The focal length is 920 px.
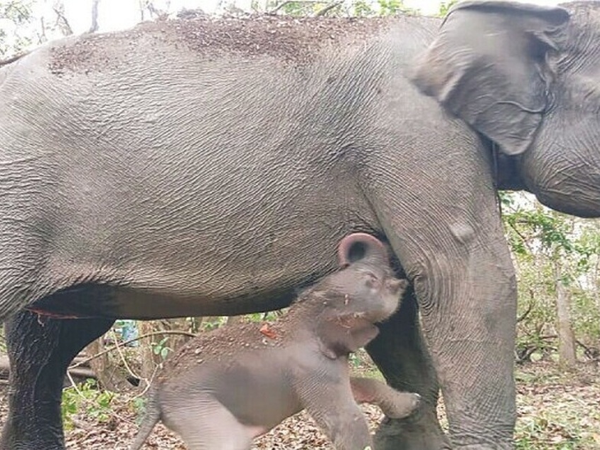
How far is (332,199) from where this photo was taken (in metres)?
3.07

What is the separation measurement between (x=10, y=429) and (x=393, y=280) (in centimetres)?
184

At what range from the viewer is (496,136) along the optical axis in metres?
3.09

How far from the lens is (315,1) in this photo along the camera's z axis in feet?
26.1

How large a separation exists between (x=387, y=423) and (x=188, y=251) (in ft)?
4.02

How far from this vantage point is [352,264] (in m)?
3.01

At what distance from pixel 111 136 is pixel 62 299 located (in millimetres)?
585

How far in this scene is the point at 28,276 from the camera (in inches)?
116

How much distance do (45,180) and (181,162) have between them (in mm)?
448

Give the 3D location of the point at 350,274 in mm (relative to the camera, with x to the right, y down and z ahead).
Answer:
(161, 160, 2975)

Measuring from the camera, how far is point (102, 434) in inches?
247

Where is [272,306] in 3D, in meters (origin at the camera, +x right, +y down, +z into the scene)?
(-0.10, 0.28, 3.20)

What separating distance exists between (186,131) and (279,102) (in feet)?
1.07

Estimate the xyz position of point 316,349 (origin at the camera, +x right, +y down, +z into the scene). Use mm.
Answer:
(54, 401, 2971)

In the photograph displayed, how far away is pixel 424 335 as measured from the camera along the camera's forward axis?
3.46 metres

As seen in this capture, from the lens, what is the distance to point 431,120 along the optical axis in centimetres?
301

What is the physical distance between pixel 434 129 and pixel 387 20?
561 millimetres

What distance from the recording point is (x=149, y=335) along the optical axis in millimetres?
6655
